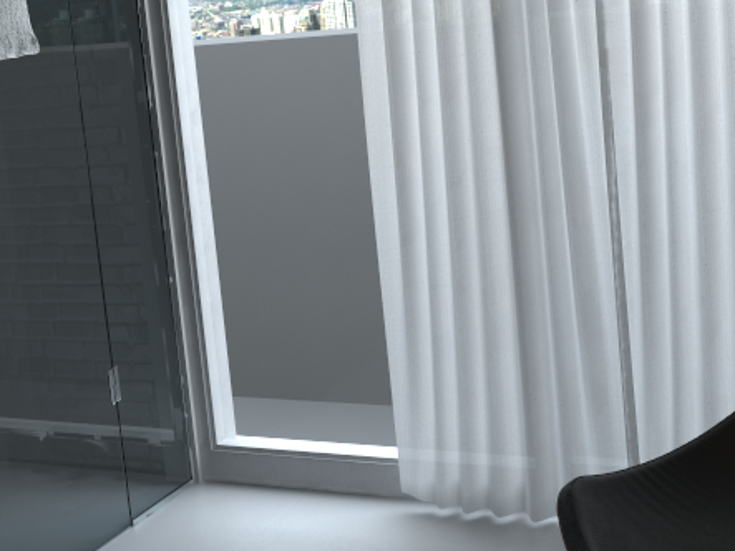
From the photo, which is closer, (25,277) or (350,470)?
(25,277)

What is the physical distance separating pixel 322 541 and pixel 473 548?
0.38 m

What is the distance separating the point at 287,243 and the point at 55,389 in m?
0.78

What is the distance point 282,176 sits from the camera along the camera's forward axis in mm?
3980

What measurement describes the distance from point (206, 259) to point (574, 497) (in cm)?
171

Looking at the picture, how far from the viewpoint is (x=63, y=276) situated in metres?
3.64

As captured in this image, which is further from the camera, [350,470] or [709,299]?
[350,470]

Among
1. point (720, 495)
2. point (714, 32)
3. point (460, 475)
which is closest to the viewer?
point (720, 495)

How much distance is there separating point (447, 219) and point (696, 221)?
24.2 inches

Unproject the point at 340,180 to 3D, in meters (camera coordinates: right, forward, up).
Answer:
(-0.07, 3.91, 0.26)

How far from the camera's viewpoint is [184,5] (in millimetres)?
3974

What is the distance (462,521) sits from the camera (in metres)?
3.82

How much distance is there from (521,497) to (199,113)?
1.34m

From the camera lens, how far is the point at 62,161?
3628 millimetres

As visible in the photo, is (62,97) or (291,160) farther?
(291,160)

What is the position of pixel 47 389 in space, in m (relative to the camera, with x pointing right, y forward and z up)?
(-0.79, 3.59, -0.28)

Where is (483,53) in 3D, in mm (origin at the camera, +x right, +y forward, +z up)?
(279, 3560, 537)

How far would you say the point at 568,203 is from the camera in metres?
3.50

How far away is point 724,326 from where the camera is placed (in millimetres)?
3486

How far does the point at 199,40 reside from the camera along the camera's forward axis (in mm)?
3984

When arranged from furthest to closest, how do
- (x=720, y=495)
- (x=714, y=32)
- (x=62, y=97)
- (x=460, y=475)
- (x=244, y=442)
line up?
(x=244, y=442)
(x=460, y=475)
(x=62, y=97)
(x=714, y=32)
(x=720, y=495)

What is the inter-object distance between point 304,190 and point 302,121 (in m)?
0.19

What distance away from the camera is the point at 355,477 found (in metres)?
4.04
